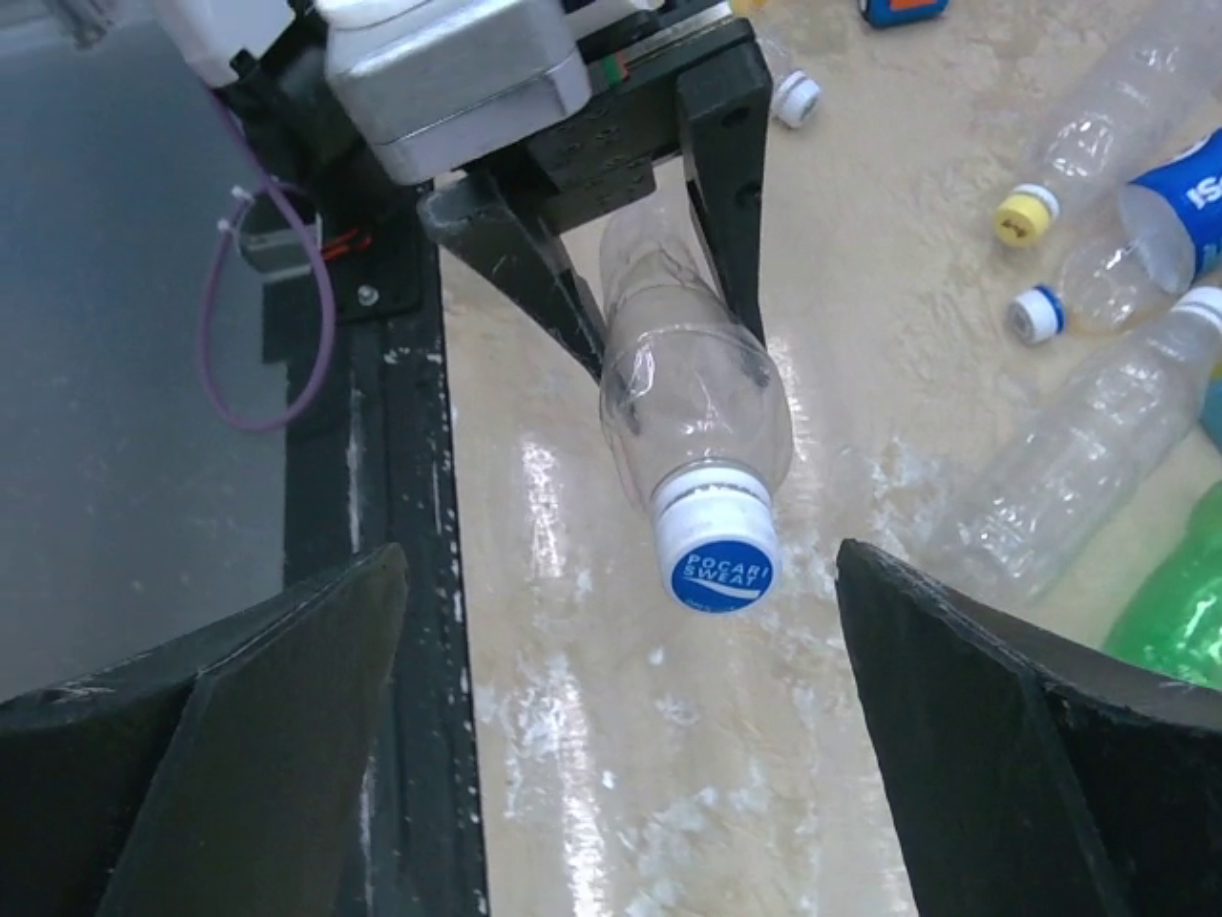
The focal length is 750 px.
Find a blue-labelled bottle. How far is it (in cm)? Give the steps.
Position in the image: (697, 428)
Edges: (605, 434), (778, 374)
Span in pixels = sqrt((778 - 605)^2 + (434 - 374)^2) = 183 px
Real span ≈ 5.2 cm
Distance = focal length * real span / span in pixels = 750 * 5.2 / 183 = 21.3 cm
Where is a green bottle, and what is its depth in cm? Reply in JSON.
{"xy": [1169, 631], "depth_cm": 34.1}
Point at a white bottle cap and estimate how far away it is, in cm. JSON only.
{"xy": [795, 96], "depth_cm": 49.4}
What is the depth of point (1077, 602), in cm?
39.4
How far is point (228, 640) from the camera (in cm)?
9.3
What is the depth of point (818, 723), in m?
0.394
